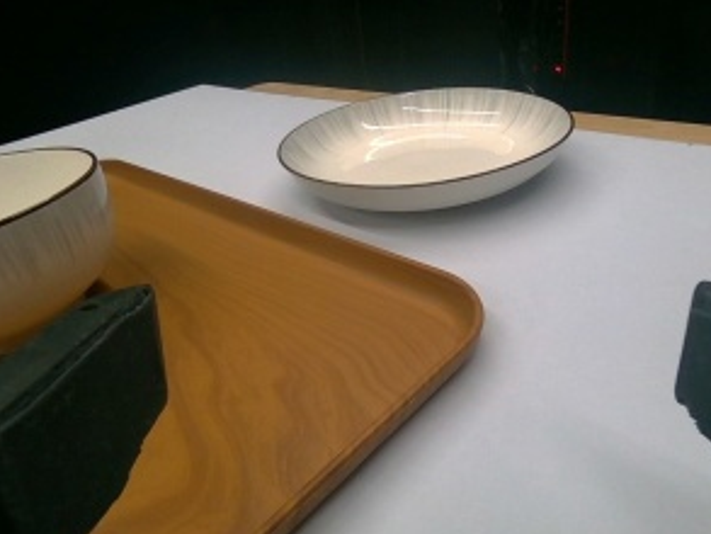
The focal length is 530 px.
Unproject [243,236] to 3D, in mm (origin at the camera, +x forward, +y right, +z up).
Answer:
(300, -63, 17)

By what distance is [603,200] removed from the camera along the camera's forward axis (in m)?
0.28

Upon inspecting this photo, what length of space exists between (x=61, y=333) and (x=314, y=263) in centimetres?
19.5

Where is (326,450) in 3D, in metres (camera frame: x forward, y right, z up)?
(0.165, -0.009, -0.057)

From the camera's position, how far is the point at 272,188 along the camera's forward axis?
1.187ft

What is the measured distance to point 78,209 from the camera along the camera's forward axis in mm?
216

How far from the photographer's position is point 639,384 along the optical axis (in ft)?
0.56

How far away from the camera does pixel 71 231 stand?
21.4cm

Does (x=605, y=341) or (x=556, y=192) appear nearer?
(x=605, y=341)

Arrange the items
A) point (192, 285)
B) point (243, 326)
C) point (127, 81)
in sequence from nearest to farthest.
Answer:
1. point (243, 326)
2. point (192, 285)
3. point (127, 81)

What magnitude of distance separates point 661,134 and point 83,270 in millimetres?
406

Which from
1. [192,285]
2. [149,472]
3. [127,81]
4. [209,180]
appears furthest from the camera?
[127,81]

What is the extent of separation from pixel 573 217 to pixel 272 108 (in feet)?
1.19

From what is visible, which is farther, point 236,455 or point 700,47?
point 700,47

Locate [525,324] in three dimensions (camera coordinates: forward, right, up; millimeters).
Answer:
(206, 67, -23)

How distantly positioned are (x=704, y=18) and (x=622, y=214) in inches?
48.02

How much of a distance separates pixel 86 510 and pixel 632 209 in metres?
0.28

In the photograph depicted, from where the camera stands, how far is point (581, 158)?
33.6cm

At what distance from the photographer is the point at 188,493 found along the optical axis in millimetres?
158

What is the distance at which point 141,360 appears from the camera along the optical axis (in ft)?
0.25

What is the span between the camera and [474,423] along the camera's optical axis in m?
0.17

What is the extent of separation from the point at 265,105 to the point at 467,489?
0.49 m

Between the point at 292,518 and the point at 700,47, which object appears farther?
the point at 700,47
